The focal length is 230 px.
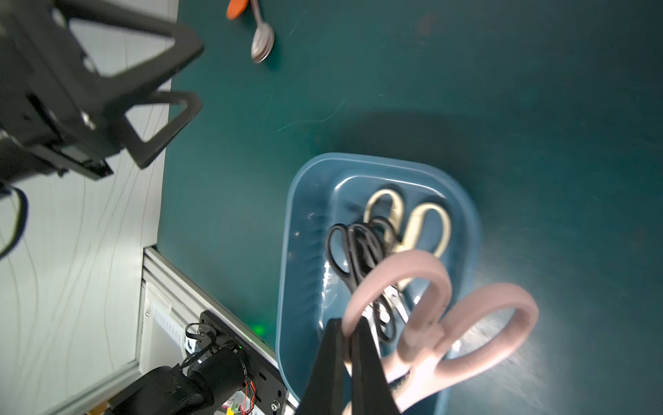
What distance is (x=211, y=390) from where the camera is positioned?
29.7cm

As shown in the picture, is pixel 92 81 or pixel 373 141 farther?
pixel 373 141

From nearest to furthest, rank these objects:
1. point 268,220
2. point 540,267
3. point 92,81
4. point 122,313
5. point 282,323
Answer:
1. point 92,81
2. point 540,267
3. point 282,323
4. point 268,220
5. point 122,313

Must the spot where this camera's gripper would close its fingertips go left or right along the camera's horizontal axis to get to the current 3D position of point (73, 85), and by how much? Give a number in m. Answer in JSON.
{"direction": "left", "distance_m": 0.121}

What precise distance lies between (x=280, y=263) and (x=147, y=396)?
189mm

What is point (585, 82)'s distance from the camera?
6.84 inches

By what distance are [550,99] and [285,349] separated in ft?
1.06

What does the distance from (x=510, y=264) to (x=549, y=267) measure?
1.04 inches

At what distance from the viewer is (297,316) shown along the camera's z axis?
263 millimetres

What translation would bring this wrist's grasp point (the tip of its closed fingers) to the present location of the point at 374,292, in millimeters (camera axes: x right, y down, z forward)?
(14, -22, -12)

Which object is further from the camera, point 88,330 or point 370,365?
point 88,330

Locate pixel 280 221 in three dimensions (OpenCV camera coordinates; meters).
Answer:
(-0.070, 0.021, 0.315)

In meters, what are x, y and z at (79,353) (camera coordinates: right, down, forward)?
(-0.491, 0.267, 0.450)

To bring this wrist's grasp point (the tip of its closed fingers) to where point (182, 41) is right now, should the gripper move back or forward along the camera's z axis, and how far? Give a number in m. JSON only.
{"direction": "forward", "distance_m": 0.040}

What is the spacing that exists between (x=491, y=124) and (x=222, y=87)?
0.35 meters

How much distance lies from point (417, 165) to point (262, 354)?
1.080 ft

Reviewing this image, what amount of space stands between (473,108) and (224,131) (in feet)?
1.07

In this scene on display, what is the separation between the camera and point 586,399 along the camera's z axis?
0.606ft

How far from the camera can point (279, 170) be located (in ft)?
1.02

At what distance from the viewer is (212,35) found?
13.83 inches

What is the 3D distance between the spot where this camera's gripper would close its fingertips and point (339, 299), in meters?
0.19

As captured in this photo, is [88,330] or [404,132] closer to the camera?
[404,132]

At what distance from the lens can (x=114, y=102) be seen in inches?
4.64

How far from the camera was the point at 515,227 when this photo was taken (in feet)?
0.65

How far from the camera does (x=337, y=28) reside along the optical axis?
26.1 cm

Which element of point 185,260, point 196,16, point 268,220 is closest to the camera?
point 268,220

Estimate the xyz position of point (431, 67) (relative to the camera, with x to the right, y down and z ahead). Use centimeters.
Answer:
(9.4, -12.1, 22.0)
